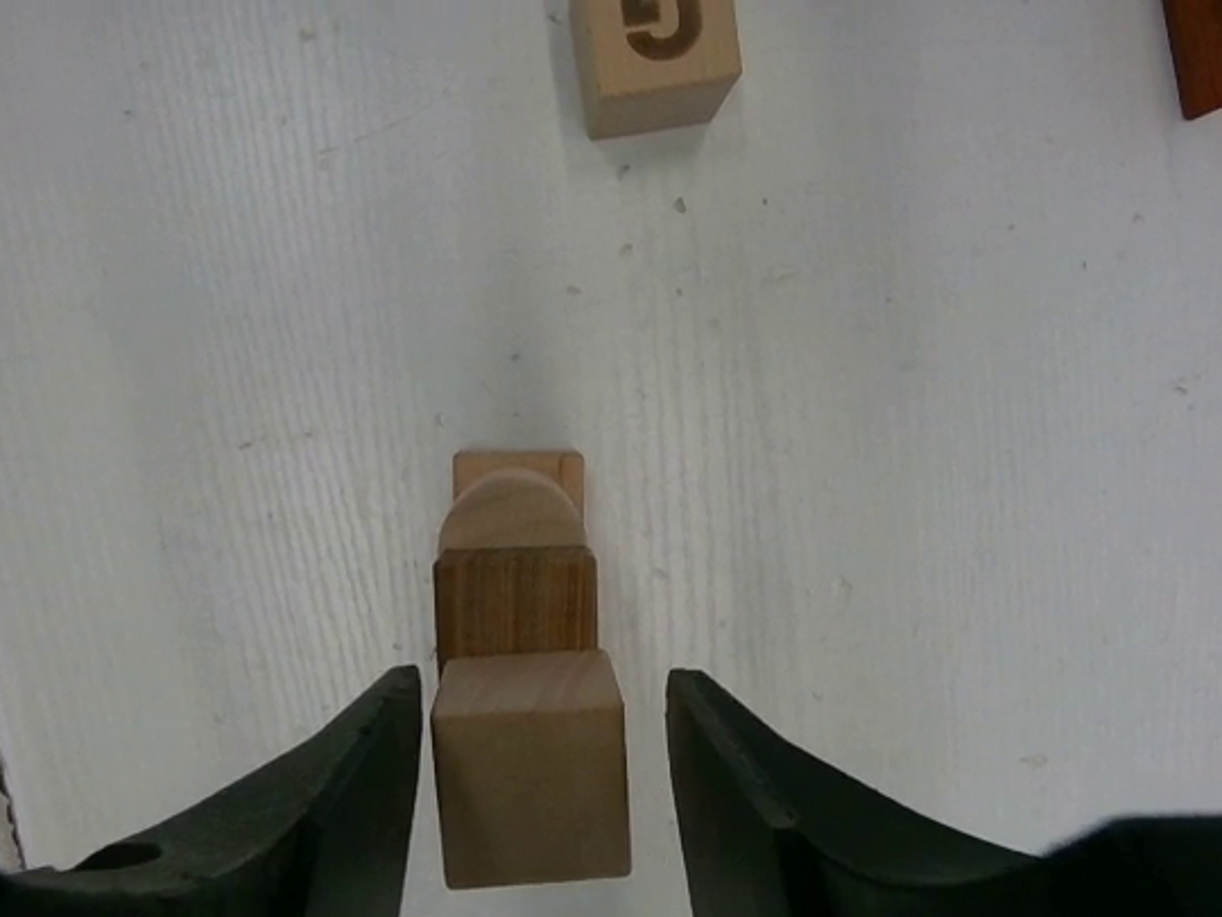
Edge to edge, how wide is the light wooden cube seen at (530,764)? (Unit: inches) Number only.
1.1
